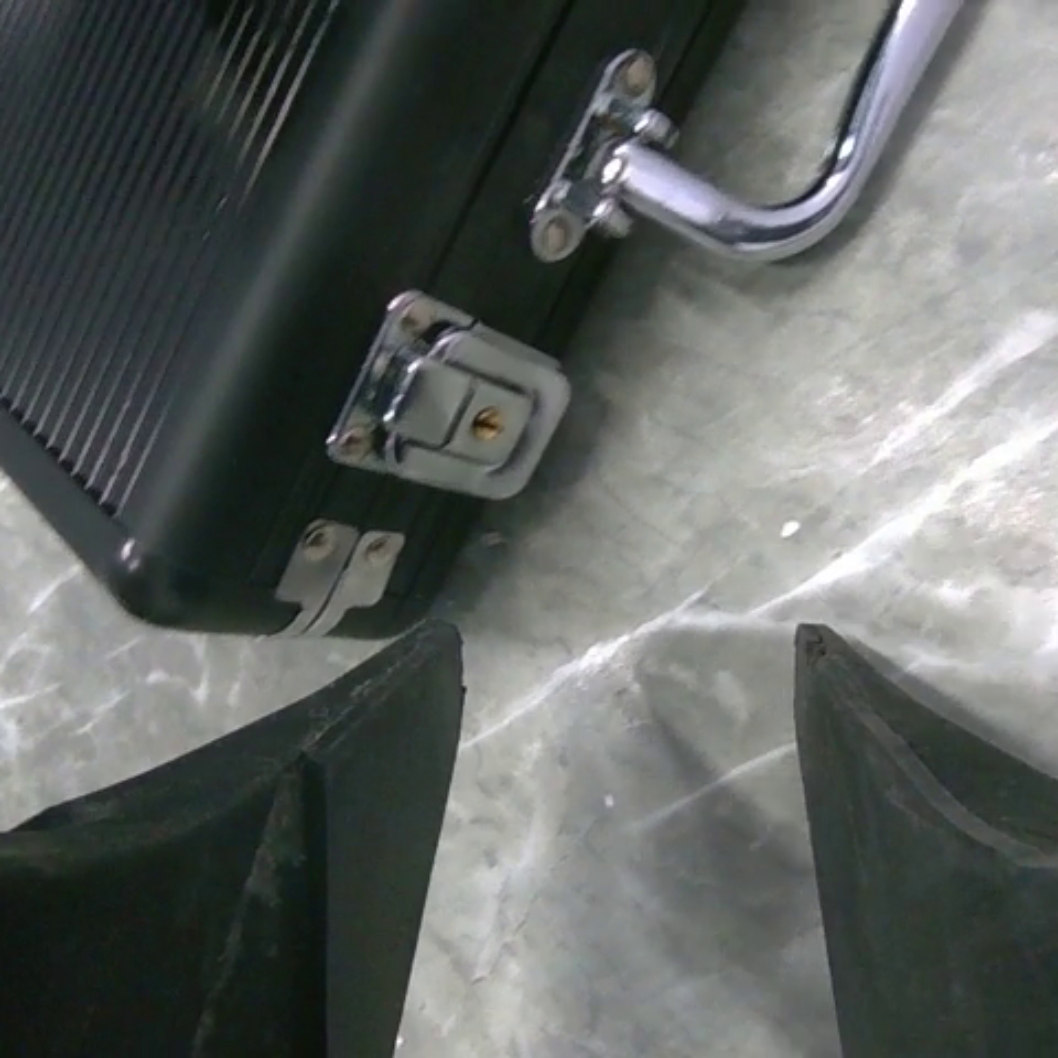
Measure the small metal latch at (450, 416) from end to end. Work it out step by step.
Actual span ≈ 2.7 cm
Edges: (421, 480), (490, 330)
Apparent span = √((490 - 421)² + (480 - 330)²) = 165 px
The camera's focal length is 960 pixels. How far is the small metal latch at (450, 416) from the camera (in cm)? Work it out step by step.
Distance = focal length · actual span / apparent span = 960 · 2.7 / 165 = 15.7 cm
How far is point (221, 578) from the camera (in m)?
0.148
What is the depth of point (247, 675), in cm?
22.0
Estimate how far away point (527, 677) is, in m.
0.181
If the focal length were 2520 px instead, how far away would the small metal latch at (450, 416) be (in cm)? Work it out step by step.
Distance = focal length · actual span / apparent span = 2520 · 2.7 / 165 = 41.2 cm
